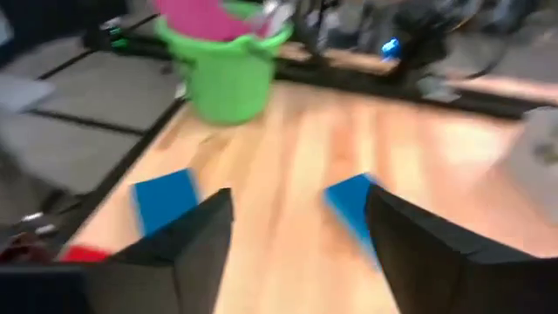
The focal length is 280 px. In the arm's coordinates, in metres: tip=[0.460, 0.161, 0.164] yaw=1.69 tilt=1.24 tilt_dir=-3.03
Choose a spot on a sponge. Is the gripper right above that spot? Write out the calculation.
Sponge: pixel (354, 205)
Where the gripper would land: below the picture
Gap right in the picture ~ 0.078 m
Gap up in the picture ~ 0.133 m
Picture right, in the arm's axes = (cos(yaw), sin(yaw)) = (cos(1.69), sin(1.69)) = (-0.119, 0.993)
Picture up, in the arm's axes = (-sin(yaw), cos(yaw)) = (-0.993, -0.119)
Move = gap right * picture right + gap up * picture up = 0.078 * (-0.119, 0.993) + 0.133 * (-0.993, -0.119) = (-0.141, 0.062) m
Goal = tip + move = (0.460, 0.161) + (-0.141, 0.062) = (0.319, 0.223) m
Length of the move = sqrt((-0.141)**2 + 0.062**2) = 0.154 m
Lined up (within 0.02 m)? 0.154 >= 0.02, so no
